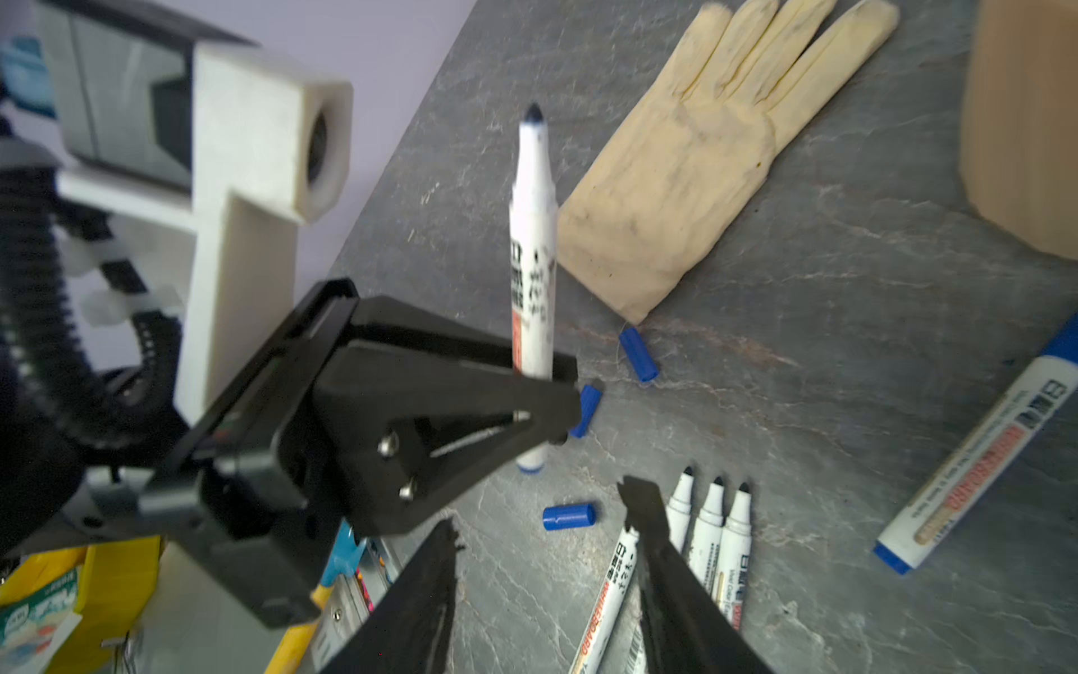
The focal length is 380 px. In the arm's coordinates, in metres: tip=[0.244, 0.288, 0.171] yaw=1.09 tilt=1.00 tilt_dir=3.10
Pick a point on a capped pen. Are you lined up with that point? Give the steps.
Capped pen: pixel (980, 449)
Spot straight below the gripper: (692, 512)
Gap right in the image ≈ 0.120 m
Gap up in the image ≈ 0.023 m
Image right, in the arm's axes = (cos(yaw), sin(yaw)) = (cos(1.09), sin(1.09)) = (0.462, 0.887)
Image up, in the arm's axes = (-sin(yaw), cos(yaw)) = (-0.887, 0.462)
Move = gap right × image right + gap up × image up = 0.120 × (0.462, 0.887) + 0.023 × (-0.887, 0.462) = (0.035, 0.117) m
Target = tip + move = (0.244, 0.288) + (0.035, 0.117) = (0.279, 0.405) m
Length of the move = √(0.035² + 0.117²) = 0.122 m
Lined up (within 0.02 m)? 0.122 ≥ 0.02, so no
